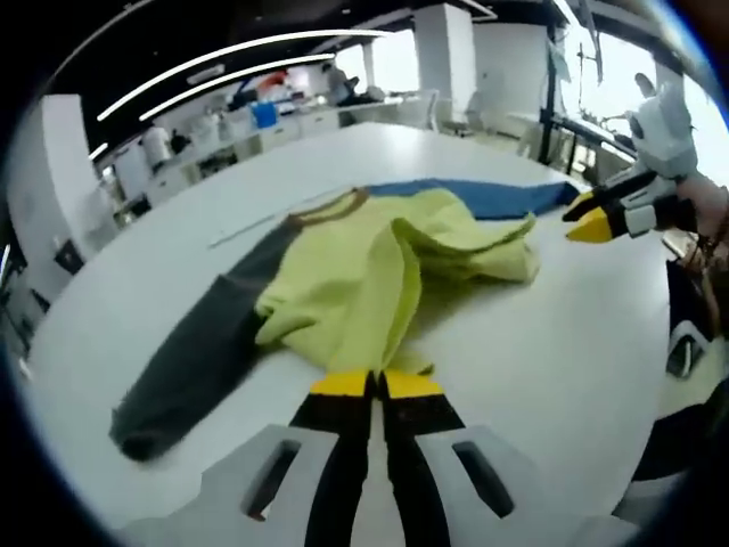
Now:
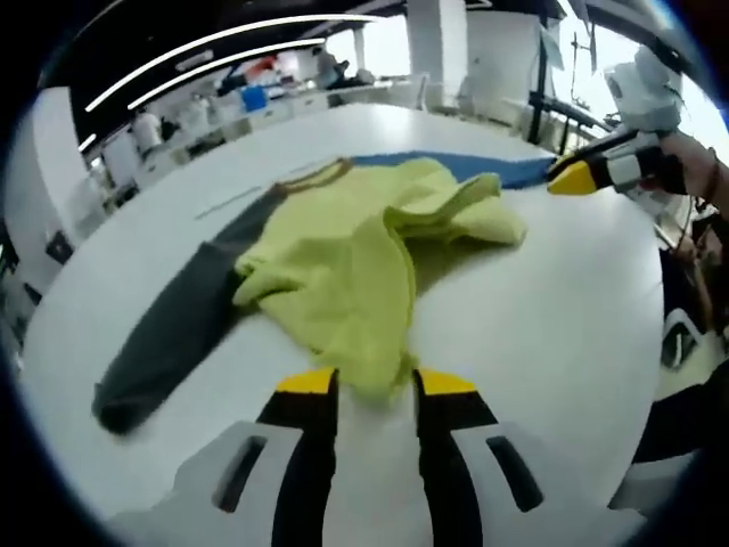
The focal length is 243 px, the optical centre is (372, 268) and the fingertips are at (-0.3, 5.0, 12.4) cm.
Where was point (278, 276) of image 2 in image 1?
[298, 315]
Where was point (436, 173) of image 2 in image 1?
[451, 207]
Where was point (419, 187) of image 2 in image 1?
[434, 222]
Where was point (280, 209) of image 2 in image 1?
[296, 243]
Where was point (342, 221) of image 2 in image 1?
[358, 258]
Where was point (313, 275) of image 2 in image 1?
[332, 312]
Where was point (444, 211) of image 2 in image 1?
[463, 252]
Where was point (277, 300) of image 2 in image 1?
[300, 336]
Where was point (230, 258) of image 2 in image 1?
[248, 295]
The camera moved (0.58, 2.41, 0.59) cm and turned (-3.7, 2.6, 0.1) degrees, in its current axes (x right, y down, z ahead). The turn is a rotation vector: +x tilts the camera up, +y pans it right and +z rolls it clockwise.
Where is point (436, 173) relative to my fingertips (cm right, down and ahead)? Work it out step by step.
Same point in image 1: (451, 207)
Lens distortion: too large to triangulate
Depth by eye ≈ 29.7 cm
Right of the camera ≈ 8.5 cm
Down from the camera ≈ -12.6 cm
Offset = (right, down, depth) − fingertips = (8.5, -12.6, 29.7) − (-0.3, 5.0, 12.4) = (8.8, -17.6, 17.3) cm
Between the fingers? no
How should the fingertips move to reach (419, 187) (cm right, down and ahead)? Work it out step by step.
Same point in image 1: (434, 222)
Lens distortion: too large to triangulate
Depth by eye ≈ 25.1 cm
Right of the camera ≈ 5.1 cm
Down from the camera ≈ -8.8 cm
Offset = (right, down, depth) − fingertips = (5.1, -8.8, 25.1) − (-0.3, 5.0, 12.4) = (5.4, -13.8, 12.7) cm
Between the fingers? no
